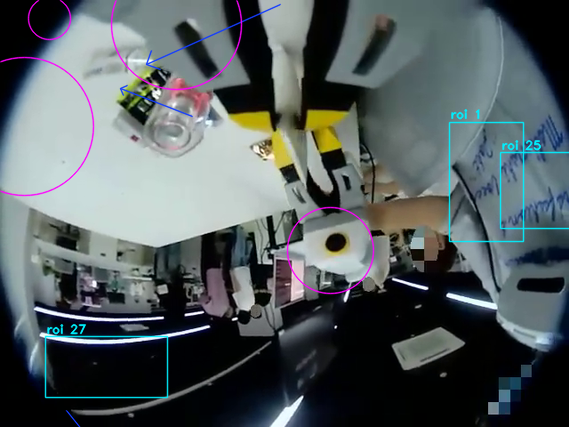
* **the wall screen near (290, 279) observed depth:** 83.4 cm
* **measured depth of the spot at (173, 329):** 369.9 cm
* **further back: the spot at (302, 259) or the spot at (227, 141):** the spot at (302, 259)
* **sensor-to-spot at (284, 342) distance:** 51.9 cm
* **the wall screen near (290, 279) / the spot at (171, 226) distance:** 58.1 cm
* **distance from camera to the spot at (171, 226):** 67.3 cm
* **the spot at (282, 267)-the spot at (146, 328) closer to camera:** the spot at (282, 267)
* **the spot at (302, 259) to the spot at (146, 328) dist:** 534.5 cm
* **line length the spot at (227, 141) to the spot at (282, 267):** 59.0 cm
